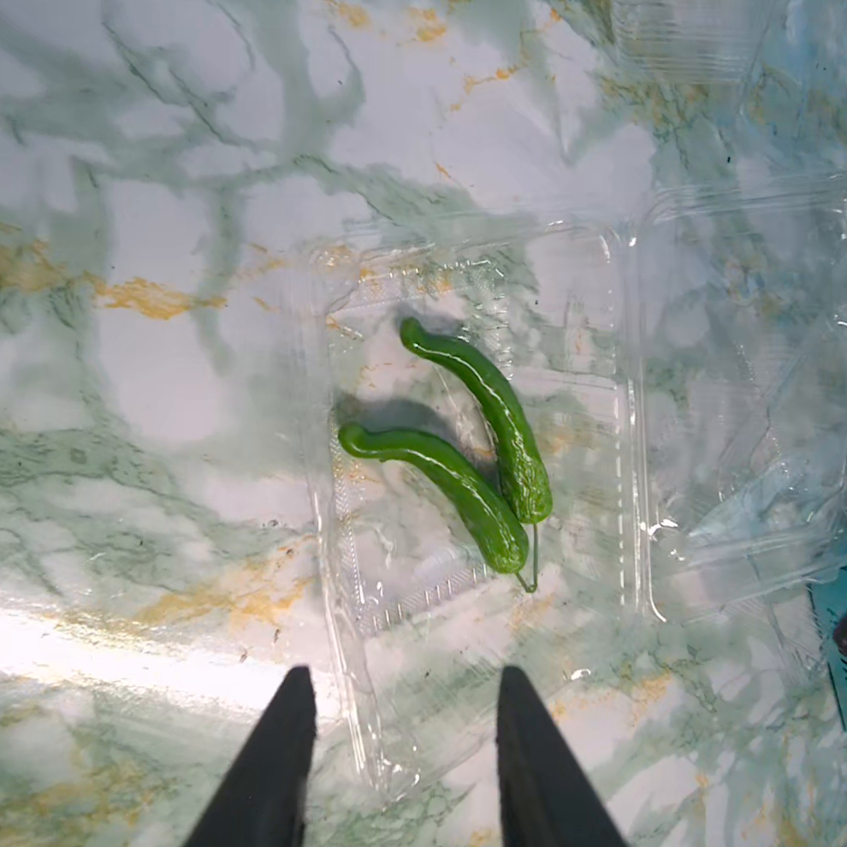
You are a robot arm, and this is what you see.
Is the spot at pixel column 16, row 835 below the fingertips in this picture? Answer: Yes.
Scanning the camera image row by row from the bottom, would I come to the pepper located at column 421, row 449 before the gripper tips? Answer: No.
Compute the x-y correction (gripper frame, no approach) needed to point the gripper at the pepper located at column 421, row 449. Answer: It's 11 millimetres to the right and 41 millimetres down in the gripper's frame.
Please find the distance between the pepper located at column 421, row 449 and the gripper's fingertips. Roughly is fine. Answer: The pepper located at column 421, row 449 is 137 millimetres away.
